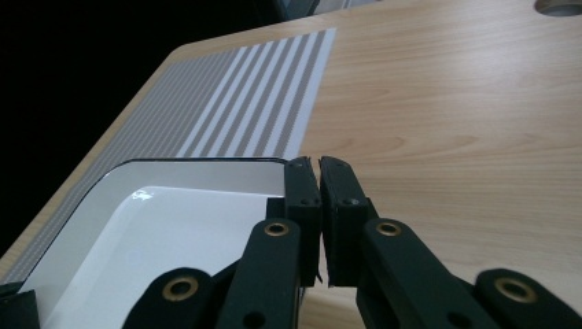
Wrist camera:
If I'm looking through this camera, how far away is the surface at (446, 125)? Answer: 23.4cm
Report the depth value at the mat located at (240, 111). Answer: 34.6cm
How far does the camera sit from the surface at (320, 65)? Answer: 34.8cm
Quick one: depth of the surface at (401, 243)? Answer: 6.4cm
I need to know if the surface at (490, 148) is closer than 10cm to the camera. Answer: no
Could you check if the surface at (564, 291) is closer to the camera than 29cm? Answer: yes
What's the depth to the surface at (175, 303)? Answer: 5.0cm
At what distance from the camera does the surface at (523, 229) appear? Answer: 17.1cm
